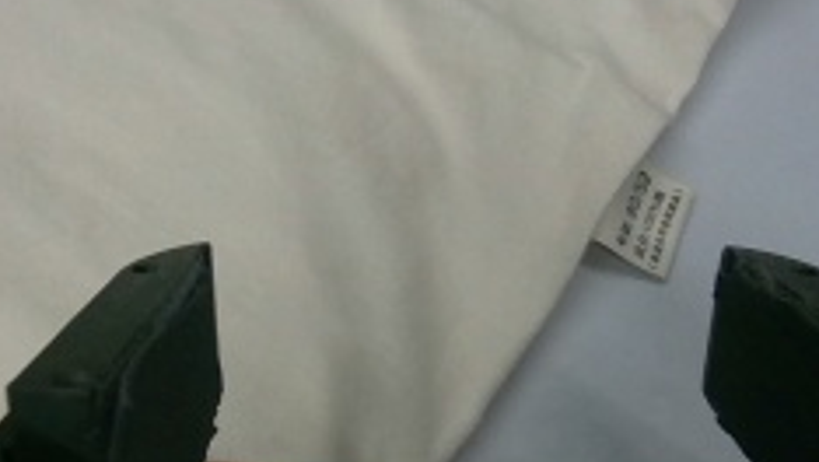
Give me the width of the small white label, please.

It measures about 0.5 in.

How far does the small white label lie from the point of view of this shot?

Roughly 5.4 in.

